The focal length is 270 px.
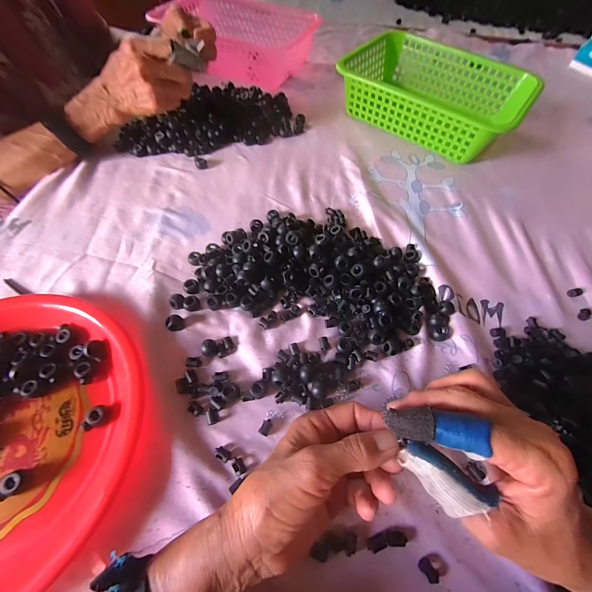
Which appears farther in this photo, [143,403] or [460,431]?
[143,403]

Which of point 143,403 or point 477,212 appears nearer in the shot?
point 143,403

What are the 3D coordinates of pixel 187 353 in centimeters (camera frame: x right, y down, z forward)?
(-11.3, 6.0, 28.6)

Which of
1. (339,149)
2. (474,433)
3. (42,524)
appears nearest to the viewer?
(474,433)

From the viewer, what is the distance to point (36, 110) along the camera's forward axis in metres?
0.466

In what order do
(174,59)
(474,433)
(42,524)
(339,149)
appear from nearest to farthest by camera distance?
1. (474,433)
2. (42,524)
3. (174,59)
4. (339,149)

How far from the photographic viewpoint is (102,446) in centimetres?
24.4

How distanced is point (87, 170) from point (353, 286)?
43.3 cm

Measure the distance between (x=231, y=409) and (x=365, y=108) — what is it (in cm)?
51.8

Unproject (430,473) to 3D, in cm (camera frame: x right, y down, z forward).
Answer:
(8.6, 11.3, 17.4)

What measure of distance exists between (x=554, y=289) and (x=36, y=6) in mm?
867

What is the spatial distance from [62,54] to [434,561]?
2.787ft

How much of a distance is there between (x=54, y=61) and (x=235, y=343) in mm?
593

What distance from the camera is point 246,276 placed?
308 mm

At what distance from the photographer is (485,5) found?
2.427ft

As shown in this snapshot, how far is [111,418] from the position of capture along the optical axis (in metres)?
0.253

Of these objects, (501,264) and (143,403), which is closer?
(143,403)

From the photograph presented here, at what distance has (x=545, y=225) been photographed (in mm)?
395

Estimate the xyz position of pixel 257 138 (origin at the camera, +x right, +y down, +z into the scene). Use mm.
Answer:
(-64, -263, 456)

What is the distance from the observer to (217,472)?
23.9cm

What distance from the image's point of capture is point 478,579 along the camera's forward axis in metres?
0.212

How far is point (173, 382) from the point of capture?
10.68 inches

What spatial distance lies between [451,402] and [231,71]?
2.155ft
